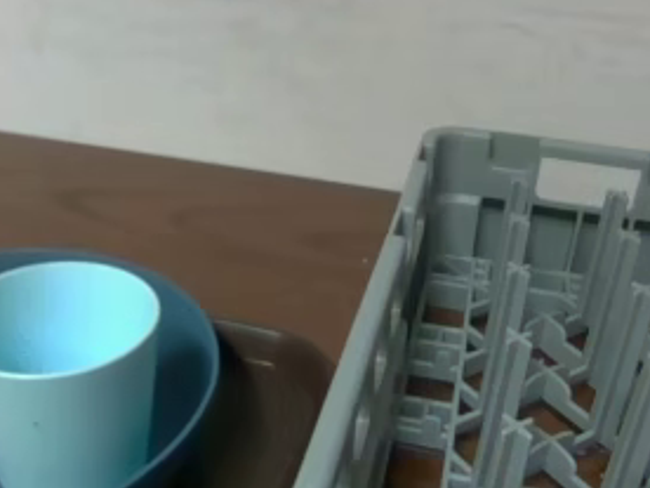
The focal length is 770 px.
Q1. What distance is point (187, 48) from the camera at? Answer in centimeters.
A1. 61.1 centimeters

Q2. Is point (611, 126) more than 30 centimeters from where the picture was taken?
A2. yes

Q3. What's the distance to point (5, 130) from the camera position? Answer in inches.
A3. 27.1 inches

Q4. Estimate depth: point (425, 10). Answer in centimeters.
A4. 55.1 centimeters

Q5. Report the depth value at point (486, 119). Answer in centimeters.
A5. 57.3 centimeters

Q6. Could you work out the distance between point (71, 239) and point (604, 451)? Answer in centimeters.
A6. 36.1 centimeters

